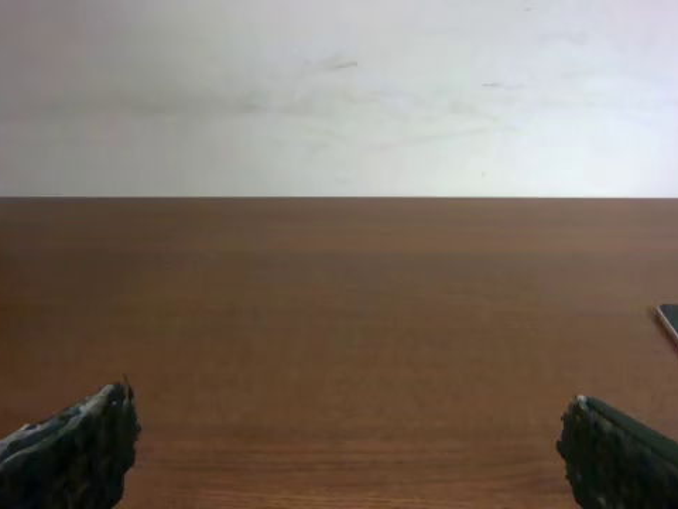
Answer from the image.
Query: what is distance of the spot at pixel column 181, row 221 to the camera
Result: 57.8 cm
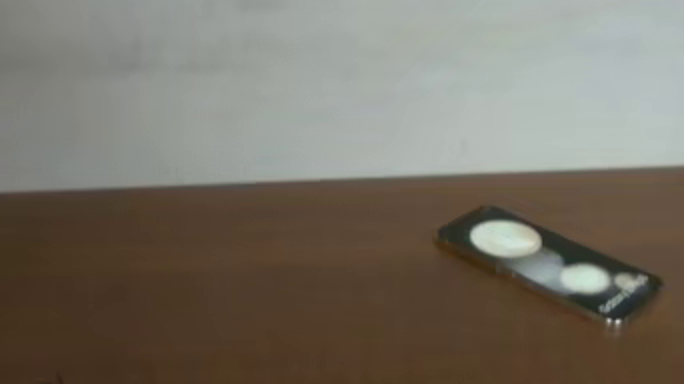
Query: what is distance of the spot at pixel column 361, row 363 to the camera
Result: 40.0 cm
